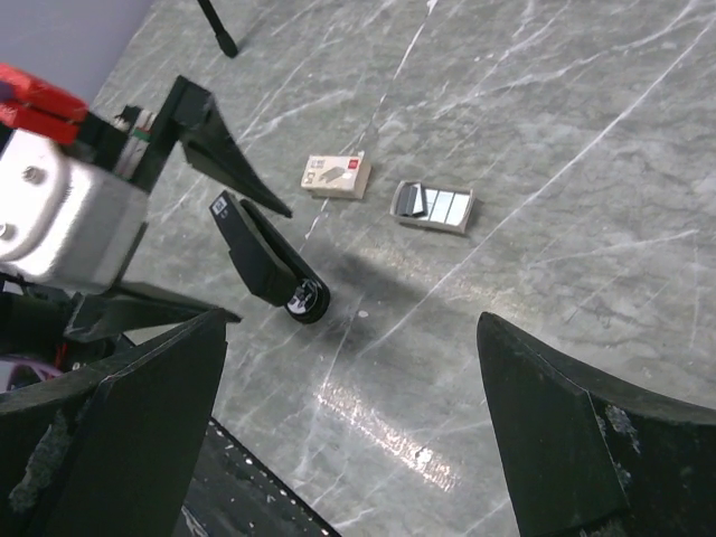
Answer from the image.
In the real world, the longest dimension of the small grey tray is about 6.0cm.
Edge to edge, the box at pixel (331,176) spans 3.5cm.
